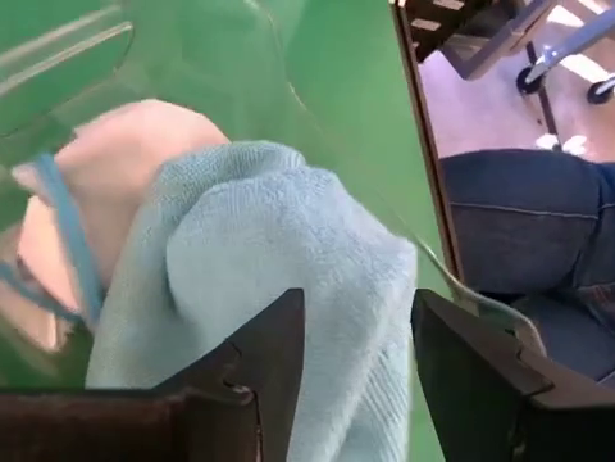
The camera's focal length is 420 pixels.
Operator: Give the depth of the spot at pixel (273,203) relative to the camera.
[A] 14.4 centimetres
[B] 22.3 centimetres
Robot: A
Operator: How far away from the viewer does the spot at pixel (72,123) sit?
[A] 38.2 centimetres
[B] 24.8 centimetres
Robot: B
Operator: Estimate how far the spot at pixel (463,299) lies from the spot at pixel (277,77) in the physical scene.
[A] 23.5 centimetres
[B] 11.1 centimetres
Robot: A
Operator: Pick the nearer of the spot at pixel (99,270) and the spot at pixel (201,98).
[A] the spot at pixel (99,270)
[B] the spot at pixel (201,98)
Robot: A
